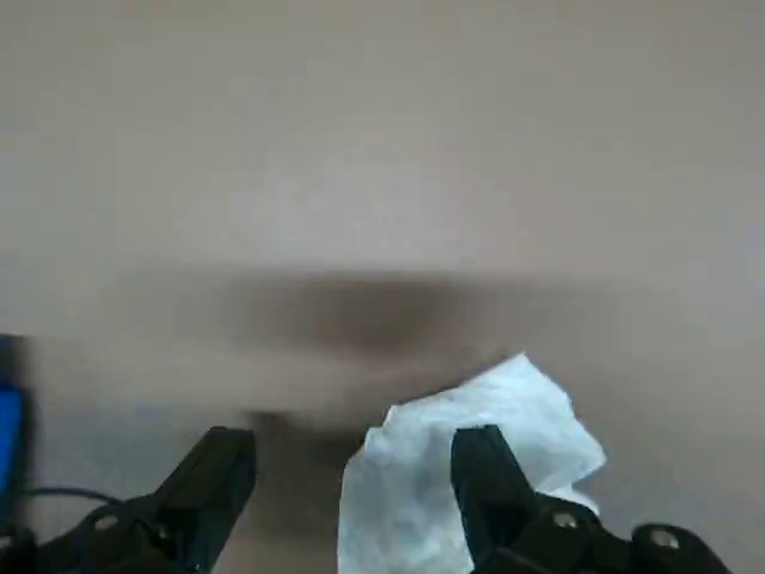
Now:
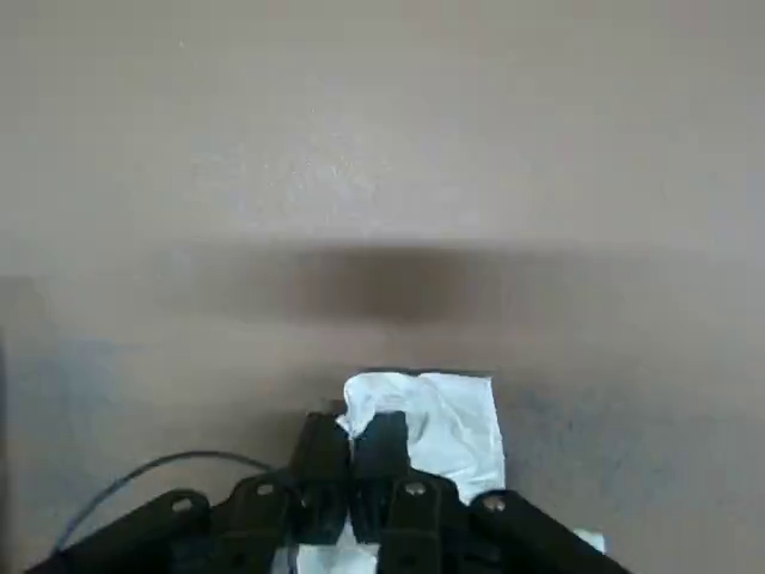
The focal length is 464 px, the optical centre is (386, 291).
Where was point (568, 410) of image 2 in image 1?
[613, 493]
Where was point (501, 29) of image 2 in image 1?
[559, 121]
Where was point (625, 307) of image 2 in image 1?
[671, 392]
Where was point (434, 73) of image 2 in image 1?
[494, 160]
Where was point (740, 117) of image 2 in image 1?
out of view
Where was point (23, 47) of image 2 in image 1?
[94, 117]
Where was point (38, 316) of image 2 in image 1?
[82, 380]
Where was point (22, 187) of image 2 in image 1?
[78, 250]
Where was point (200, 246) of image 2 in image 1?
[254, 317]
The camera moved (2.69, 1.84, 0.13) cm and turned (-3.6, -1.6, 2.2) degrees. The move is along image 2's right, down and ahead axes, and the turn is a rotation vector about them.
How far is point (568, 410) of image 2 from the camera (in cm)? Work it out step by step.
Match in image 1: (613, 493)
Lens distortion: small
With the camera's turn undone = (613, 493) rotated by (3.6, 1.6, -2.2) degrees = (630, 453)
Shift in x = 630 − 568 = 62 px
Pixels from centre = 630 − 386 = 244 px
Depth = (focal length × move right − pixels from centre × move ahead) ÷ shift = (464 × 2.69 − 244 × 0.13) ÷ 62 = (1248.16 − 31.72) ÷ 62 = 1216.44 ÷ 62 = 19.6 cm
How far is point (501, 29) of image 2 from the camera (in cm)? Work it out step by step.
Match in image 1: (559, 121)
Lens distortion: small
With the camera's turn undone = (559, 121) rotated by (3.6, 1.6, -2.2) degrees = (571, 78)
Shift in x = 571 − 501 = 70 px
Pixels from centre = 571 − 386 = 185 px
Depth = (focal length × move right − pixels from centre × move ahead) ÷ shift = (464 × 2.69 − 185 × 0.13) ÷ 70 = (1248.16 − 24.05) ÷ 70 = 1224.11 ÷ 70 = 17.5 cm
